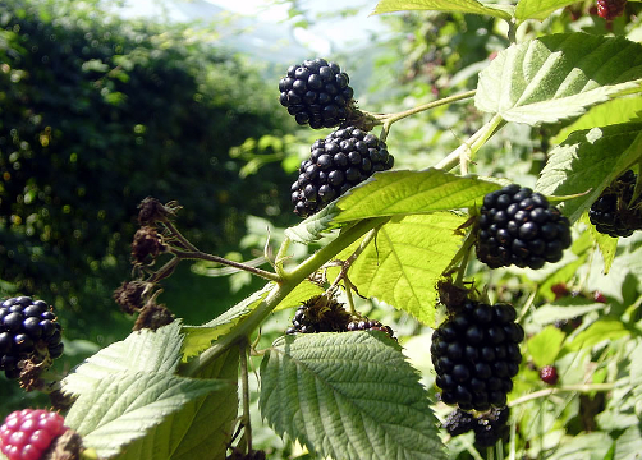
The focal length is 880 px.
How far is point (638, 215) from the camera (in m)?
0.221
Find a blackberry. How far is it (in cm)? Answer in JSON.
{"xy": [477, 355], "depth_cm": 20.8}
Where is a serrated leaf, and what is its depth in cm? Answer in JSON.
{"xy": [412, 194], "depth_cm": 20.5}
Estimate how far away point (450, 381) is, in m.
0.211
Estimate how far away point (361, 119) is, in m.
0.259
